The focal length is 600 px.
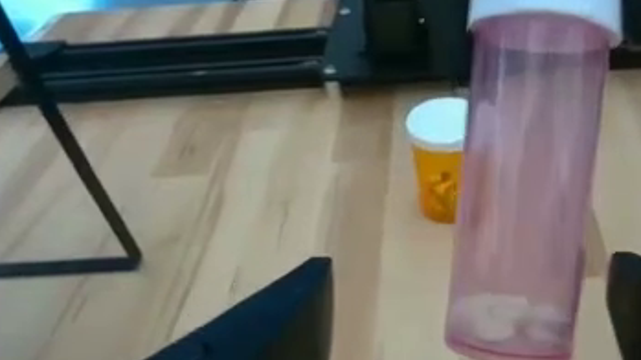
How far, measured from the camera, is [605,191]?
0.358 meters

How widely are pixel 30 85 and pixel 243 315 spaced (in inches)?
10.38

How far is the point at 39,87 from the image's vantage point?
12.19 inches

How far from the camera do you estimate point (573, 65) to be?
90 millimetres

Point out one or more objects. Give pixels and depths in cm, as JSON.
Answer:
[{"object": "white cap", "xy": [546, 4], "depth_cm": 8.9}]

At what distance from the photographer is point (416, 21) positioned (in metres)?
0.470

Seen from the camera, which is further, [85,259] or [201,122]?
[201,122]

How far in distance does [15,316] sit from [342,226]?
196 millimetres

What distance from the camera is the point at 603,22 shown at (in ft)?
0.286

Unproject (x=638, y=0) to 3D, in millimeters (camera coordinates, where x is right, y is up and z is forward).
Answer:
(52, 30, 90)

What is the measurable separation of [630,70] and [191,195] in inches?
13.98

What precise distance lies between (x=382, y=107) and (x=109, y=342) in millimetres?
254

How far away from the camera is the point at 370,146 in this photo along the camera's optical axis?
0.438 meters

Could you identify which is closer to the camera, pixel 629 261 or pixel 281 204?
pixel 629 261

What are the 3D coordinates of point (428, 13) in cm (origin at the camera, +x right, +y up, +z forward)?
(2.0, 3.1, 10.9)

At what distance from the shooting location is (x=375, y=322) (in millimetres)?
320

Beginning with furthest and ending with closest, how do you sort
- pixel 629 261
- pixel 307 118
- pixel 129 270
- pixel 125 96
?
1. pixel 125 96
2. pixel 307 118
3. pixel 129 270
4. pixel 629 261

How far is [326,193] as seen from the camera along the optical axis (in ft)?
1.332
